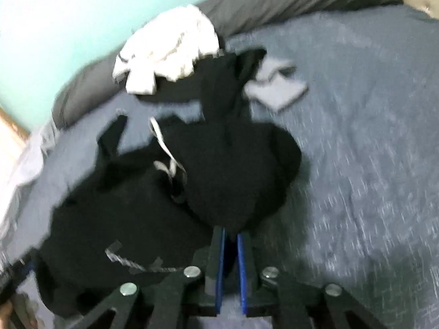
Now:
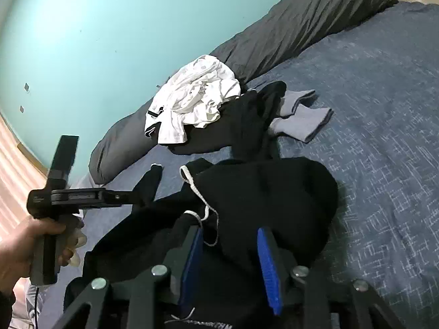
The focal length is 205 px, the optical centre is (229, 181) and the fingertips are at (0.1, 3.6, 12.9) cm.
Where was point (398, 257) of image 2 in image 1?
[350, 236]
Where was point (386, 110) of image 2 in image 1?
[362, 100]
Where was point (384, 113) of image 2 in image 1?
[359, 102]
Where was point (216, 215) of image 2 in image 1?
[184, 173]
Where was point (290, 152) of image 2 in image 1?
[261, 118]
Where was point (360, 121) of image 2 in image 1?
[334, 104]
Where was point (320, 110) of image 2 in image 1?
[296, 84]
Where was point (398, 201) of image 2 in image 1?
[357, 186]
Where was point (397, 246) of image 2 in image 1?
[350, 226]
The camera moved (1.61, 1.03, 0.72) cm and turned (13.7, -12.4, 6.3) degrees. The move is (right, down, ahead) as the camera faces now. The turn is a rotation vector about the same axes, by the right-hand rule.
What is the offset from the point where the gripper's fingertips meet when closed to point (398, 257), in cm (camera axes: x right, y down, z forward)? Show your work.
Match in image 1: (350, 236)
Lens distortion: too large to triangulate
Estimated depth ≈ 11.3 cm
Right of the camera ≈ 13.5 cm
Down from the camera ≈ 6.1 cm
From the fingertips = (right, down, depth) - fingertips = (13.5, 6.1, 11.3) - (0.1, 3.6, 12.9) = (13.4, 2.5, -1.6) cm
Would the fingertips close on that exact spot? no
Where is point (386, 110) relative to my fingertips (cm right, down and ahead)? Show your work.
Match in image 1: (362, 100)
Lens distortion: too large to triangulate
Estimated depth ≈ 20.7 cm
Right of the camera ≈ 21.5 cm
Down from the camera ≈ -9.7 cm
From the fingertips = (right, down, depth) - fingertips = (21.5, -9.7, 20.7) - (0.1, 3.6, 12.9) = (21.4, -13.3, 7.8) cm
Would the fingertips close on that exact spot? no
